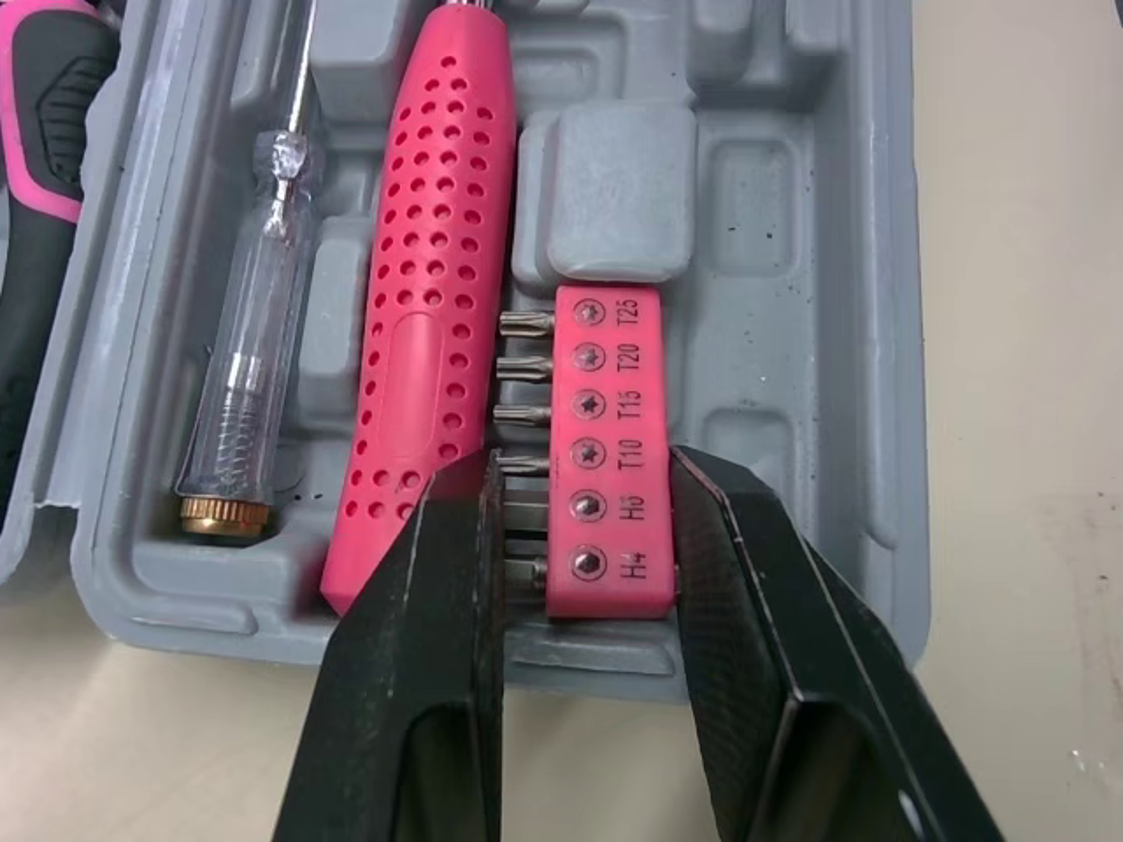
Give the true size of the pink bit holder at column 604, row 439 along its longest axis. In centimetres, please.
From one end to the other, the pink bit holder at column 604, row 439 is roughly 4.7 centimetres.
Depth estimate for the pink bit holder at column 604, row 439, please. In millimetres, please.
Measured from the camera, the pink bit holder at column 604, row 439 is 96 millimetres away.
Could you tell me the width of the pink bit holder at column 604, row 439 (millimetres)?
The real width of the pink bit holder at column 604, row 439 is roughly 16 millimetres.
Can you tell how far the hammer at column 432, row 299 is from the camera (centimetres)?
The hammer at column 432, row 299 appears at a camera distance of 10.5 centimetres.
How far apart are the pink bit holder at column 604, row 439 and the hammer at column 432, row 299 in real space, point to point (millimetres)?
The pink bit holder at column 604, row 439 and the hammer at column 432, row 299 are 34 millimetres apart.
